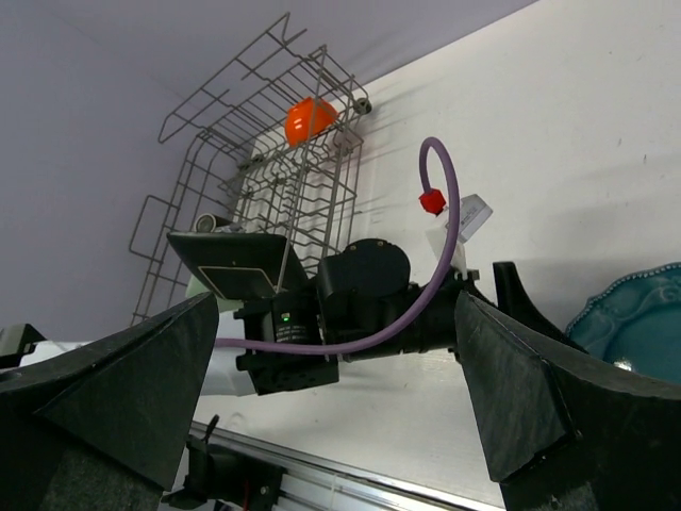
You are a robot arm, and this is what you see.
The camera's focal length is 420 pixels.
Compare the depth of the teal scalloped plate and the orange bowl; which is closer to the camera? Tell me briefly.
Answer: Closer: the teal scalloped plate
For my lab report, what is the width of the orange bowl? Tell me briefly.
Answer: About 9.6 cm.
